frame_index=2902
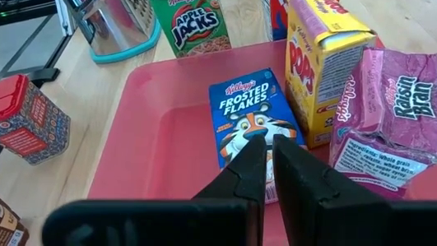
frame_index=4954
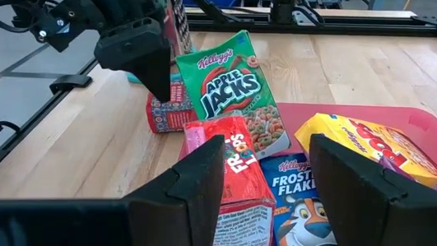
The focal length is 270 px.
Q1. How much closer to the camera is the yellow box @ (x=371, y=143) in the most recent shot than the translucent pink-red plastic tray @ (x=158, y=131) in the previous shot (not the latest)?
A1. 74 mm

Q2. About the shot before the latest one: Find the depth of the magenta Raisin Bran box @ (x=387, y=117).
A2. ~128 mm

